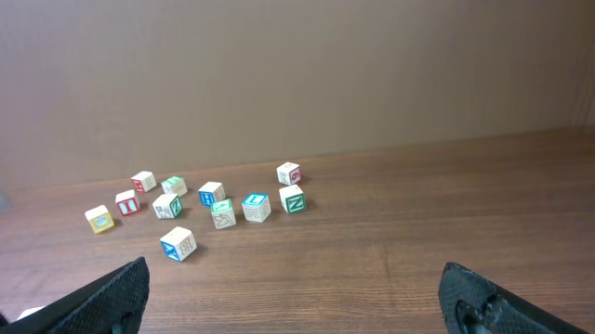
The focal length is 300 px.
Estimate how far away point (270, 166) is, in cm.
61.9
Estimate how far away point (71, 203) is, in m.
0.599
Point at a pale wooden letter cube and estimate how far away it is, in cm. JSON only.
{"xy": [221, 209], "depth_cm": 44.2}
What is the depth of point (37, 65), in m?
0.580
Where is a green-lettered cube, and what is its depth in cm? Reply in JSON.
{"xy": [292, 194], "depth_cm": 45.0}
